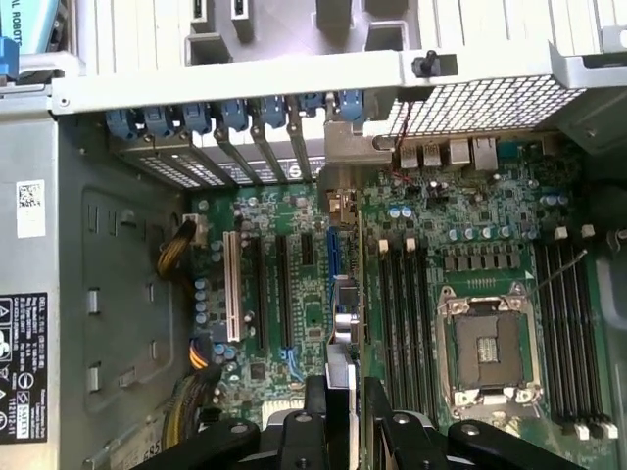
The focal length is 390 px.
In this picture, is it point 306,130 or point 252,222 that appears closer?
point 306,130

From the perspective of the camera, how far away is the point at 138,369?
0.236 m

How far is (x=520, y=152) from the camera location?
0.312 metres

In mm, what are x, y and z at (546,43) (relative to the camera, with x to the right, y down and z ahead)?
(101, -85, 165)

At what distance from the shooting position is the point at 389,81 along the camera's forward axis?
16.8 centimetres

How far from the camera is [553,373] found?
0.295 m

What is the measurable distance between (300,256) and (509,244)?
16.8 centimetres

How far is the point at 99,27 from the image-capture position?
0.360 meters

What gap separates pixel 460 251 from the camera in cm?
30.8

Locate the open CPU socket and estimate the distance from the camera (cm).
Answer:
[486,349], 30.0 cm

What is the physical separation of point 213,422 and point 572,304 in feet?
0.974

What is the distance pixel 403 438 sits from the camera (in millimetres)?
88

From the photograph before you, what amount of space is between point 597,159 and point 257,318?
29.0 cm

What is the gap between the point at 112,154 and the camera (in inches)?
8.60

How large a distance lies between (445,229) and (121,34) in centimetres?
34.5

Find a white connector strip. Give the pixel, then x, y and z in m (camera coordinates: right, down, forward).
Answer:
(232,285), at (-0.063, 0.036, 0.304)

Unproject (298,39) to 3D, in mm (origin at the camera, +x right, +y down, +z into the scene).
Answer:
(-13, -182, 348)

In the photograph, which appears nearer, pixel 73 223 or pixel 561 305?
pixel 73 223

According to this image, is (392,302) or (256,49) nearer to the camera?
(392,302)
